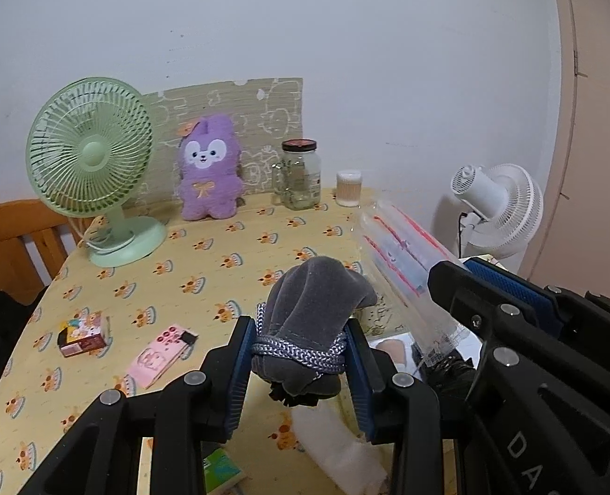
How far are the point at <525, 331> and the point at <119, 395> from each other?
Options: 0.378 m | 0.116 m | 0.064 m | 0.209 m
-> 0.116 m
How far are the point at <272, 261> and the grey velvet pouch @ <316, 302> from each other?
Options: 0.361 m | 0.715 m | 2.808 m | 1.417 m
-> 0.361 m
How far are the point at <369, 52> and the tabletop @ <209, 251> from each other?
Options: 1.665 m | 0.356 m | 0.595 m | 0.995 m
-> 0.595 m
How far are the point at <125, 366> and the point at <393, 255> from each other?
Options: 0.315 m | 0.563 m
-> 0.315 m
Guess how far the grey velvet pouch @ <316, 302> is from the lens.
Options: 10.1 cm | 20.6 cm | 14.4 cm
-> 10.1 cm
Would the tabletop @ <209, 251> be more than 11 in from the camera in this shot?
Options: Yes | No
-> Yes
